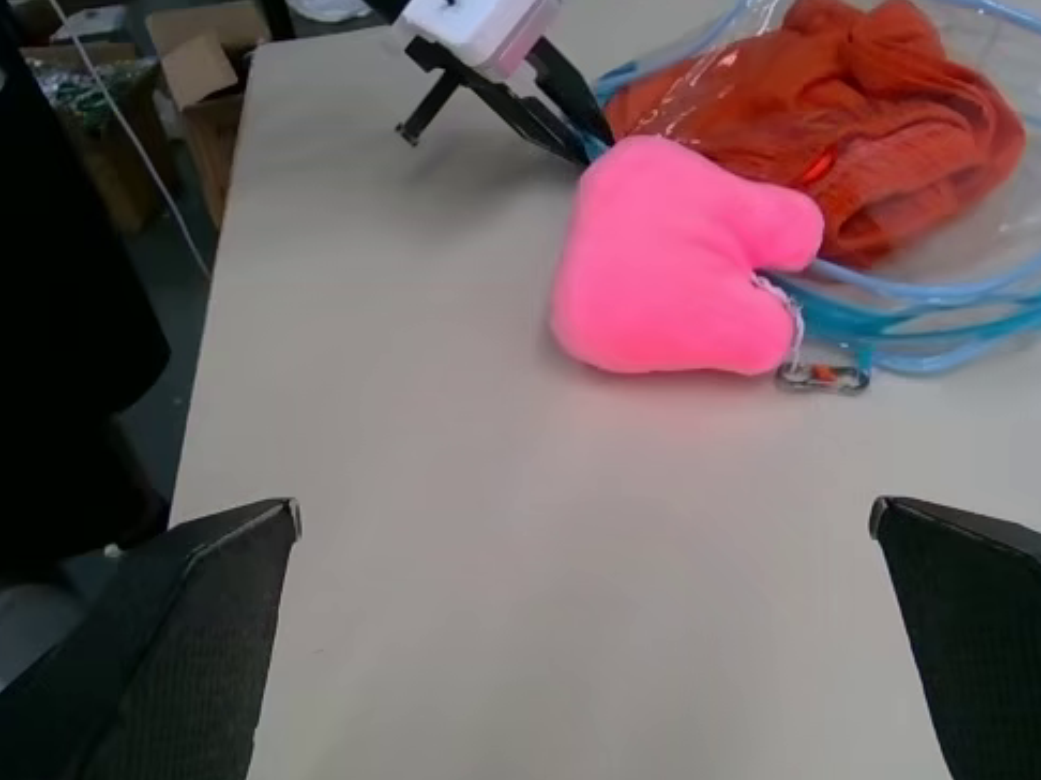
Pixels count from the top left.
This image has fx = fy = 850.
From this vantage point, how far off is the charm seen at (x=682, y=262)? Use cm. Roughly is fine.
30
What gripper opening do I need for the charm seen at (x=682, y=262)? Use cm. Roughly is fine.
8
